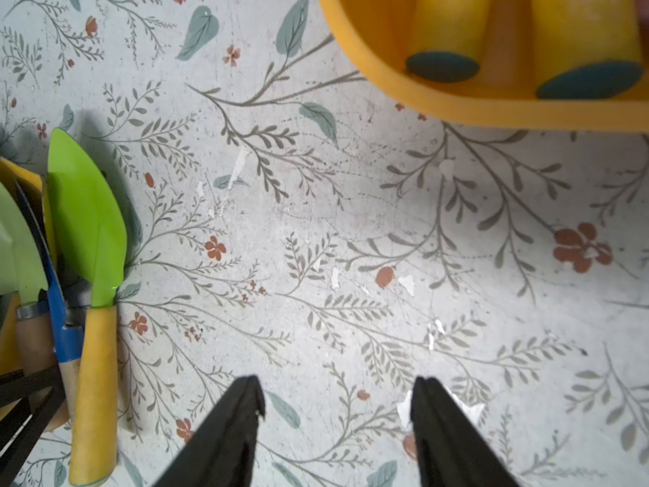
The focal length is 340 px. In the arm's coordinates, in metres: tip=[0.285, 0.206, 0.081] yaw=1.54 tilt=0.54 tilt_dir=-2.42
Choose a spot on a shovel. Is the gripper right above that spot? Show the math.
Shovel: pixel (90, 226)
Spot straight below the gripper: (398, 303)
Gap right in the image ≈ -0.205 m
Gap up in the image ≈ 0.024 m
Image right, in the arm's axes = (cos(yaw), sin(yaw)) = (cos(1.54), sin(1.54)) = (0.031, 1.000)
Image up, in the arm's axes = (-sin(yaw), cos(yaw)) = (-1.000, 0.031)
Move = gap right × image right + gap up × image up = -0.205 × (0.031, 1.000) + 0.024 × (-1.000, 0.031) = (-0.030, -0.204) m
Target = tip + move = (0.285, 0.206) + (-0.030, -0.204) = (0.255, 0.002) m
Distance to move = √((-0.030)² + (-0.204)²) = 0.206 m
Lined up (within 0.02 m)? 0.206 ≥ 0.02, so no
